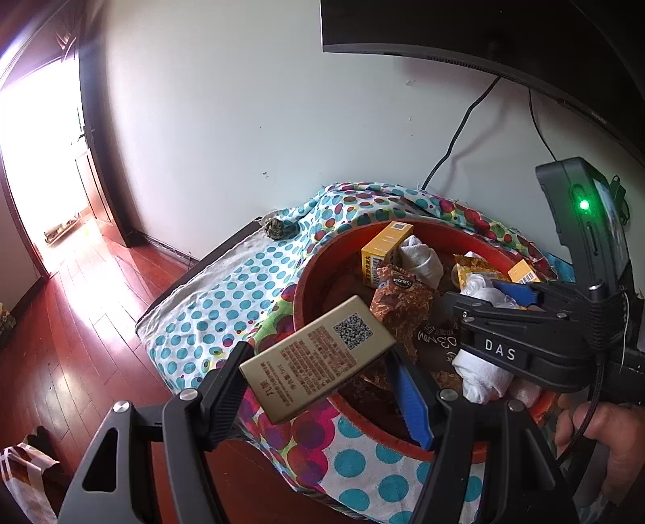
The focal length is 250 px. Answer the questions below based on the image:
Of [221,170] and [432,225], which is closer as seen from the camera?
[432,225]

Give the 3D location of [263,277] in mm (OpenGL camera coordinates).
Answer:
(-119, 0, -533)

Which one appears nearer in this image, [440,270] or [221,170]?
[440,270]

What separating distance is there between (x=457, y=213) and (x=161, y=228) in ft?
4.699

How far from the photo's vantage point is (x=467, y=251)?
32.8cm

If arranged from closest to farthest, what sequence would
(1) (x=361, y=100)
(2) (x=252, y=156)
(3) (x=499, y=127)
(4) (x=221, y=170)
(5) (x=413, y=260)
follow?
(5) (x=413, y=260) → (3) (x=499, y=127) → (1) (x=361, y=100) → (2) (x=252, y=156) → (4) (x=221, y=170)

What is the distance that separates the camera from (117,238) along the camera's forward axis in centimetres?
149.9

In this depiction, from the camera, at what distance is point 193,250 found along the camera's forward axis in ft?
3.716

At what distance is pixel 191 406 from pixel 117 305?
1.531m

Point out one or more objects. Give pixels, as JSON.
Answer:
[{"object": "dark screen", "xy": [483, 36]}, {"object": "floor", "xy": [81, 322]}, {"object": "bright doorway", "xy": [36, 161]}]

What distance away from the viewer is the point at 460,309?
0.513 ft

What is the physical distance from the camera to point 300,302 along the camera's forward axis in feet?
0.751

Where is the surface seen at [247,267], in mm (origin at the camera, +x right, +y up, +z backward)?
(-164, 23, -558)

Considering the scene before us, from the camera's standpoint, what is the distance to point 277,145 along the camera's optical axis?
0.561m

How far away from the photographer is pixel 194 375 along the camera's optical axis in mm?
350

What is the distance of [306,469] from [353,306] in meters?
0.146

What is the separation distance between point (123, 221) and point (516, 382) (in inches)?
83.01

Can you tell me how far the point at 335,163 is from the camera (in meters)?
0.523
